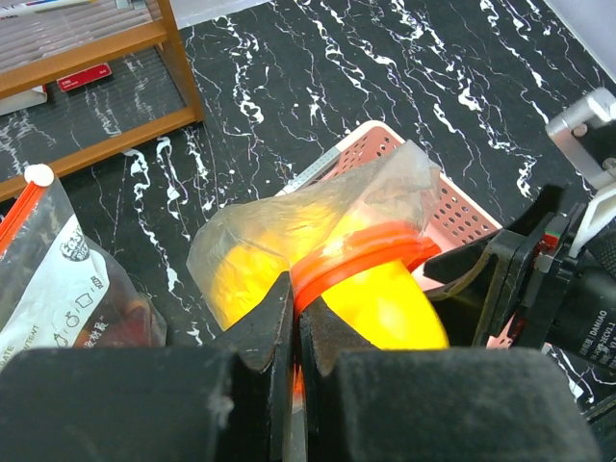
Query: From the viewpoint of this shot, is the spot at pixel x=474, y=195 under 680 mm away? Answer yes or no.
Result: Yes.
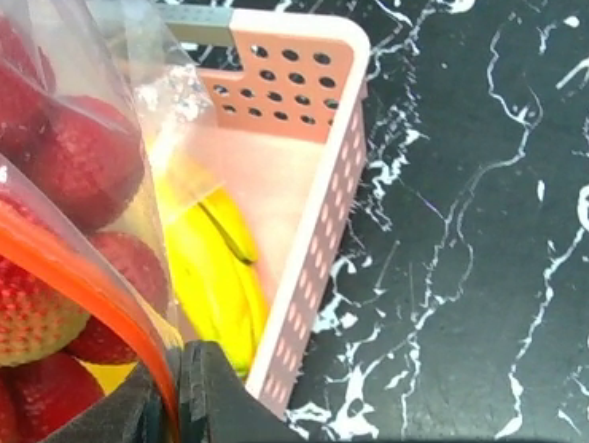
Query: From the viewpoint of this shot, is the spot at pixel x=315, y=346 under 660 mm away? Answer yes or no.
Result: Yes.
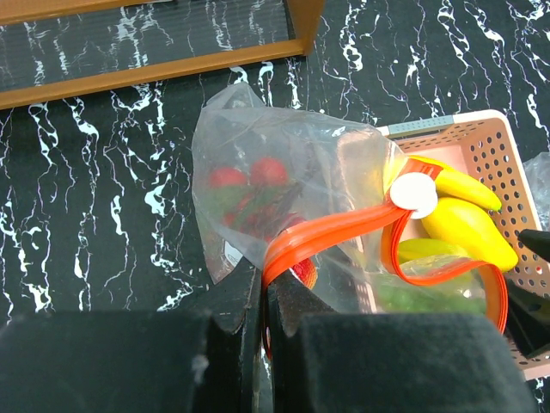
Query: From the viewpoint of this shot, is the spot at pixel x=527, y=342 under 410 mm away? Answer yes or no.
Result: Yes.
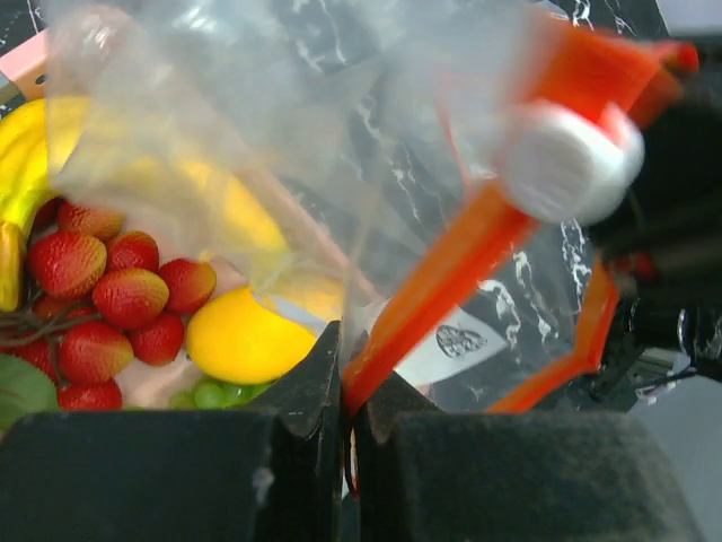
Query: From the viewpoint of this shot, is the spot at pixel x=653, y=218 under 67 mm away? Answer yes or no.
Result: No.
